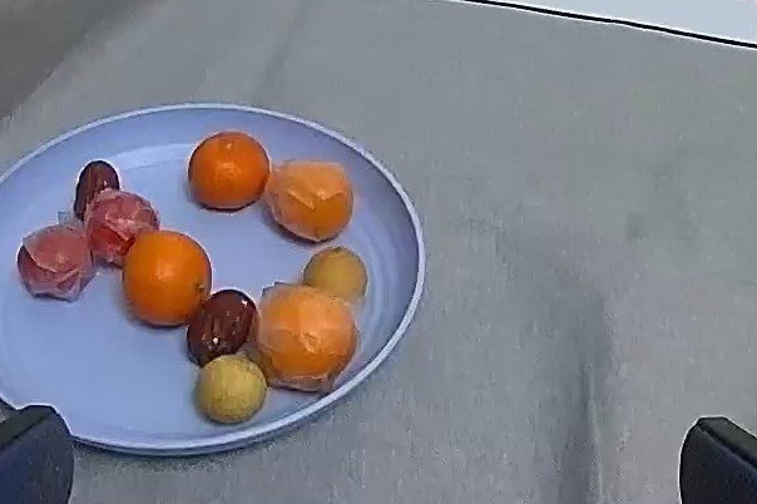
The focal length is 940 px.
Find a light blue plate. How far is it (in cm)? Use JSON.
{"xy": [118, 381], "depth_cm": 35.0}
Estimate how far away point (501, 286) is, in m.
0.402
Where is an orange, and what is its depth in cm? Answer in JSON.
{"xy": [167, 273], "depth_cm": 35.8}
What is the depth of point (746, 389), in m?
0.353
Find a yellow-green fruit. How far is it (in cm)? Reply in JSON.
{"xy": [229, 393], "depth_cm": 32.9}
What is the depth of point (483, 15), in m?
0.577
